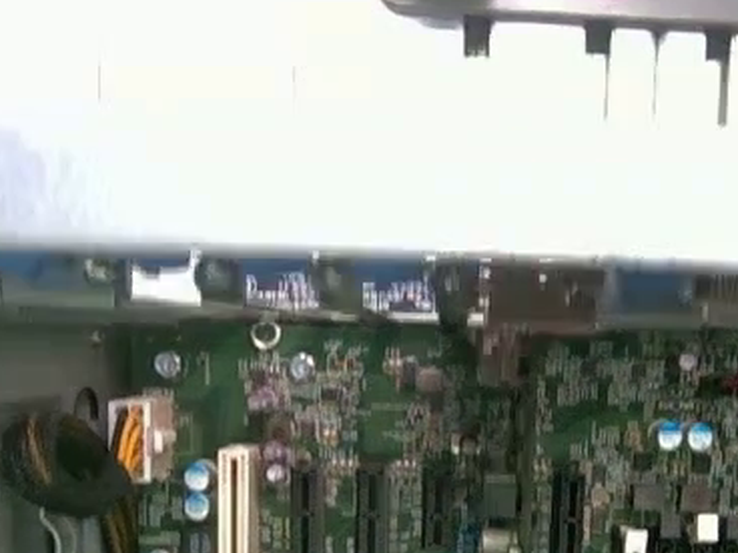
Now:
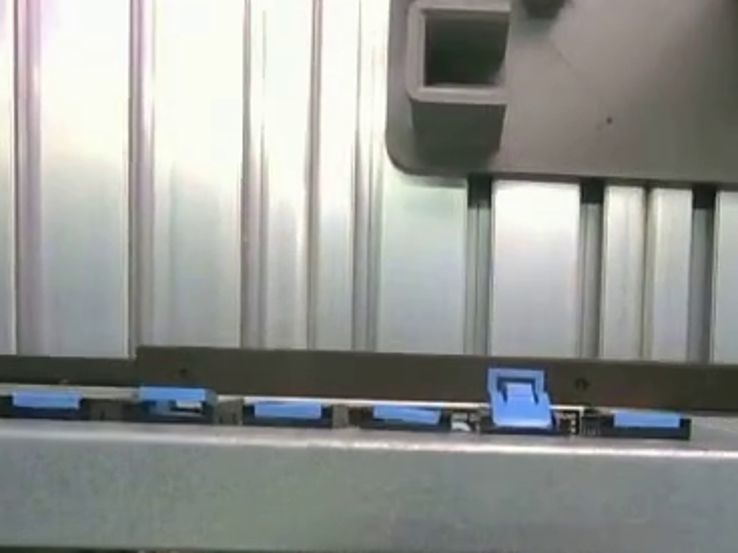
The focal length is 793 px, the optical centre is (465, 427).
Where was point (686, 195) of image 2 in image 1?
[699, 39]
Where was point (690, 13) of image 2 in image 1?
out of view
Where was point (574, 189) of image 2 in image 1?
[578, 31]
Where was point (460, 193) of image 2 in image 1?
[455, 36]
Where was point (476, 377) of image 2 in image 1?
hidden
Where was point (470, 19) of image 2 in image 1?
out of view
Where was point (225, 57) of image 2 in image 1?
out of view
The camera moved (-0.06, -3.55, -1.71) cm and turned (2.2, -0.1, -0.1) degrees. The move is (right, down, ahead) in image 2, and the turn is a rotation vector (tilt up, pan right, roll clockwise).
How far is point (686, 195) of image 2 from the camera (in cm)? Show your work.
Match in image 1: (699, 39)
Lens distortion: small
Corrected for the turn = (699, 39) rotated by (-2.2, 0.1, 0.1) degrees = (697, 76)
Disparity in y = 76 - 195 = -119 px
Pixels from centre = 76 - 427 = -351 px
Depth = (focal length * move down - pixels from centre * move ahead) / disparity = (793 * (-3.55) - (-351) * (-1.71)) / (-119) = (-2815.15 - 600.21) / (-119) = -3415.36 / (-119) = 28.7 cm
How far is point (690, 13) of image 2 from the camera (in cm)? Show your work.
Match in image 1: out of view, so can't triangulate
Estimated depth ~ 27.0 cm
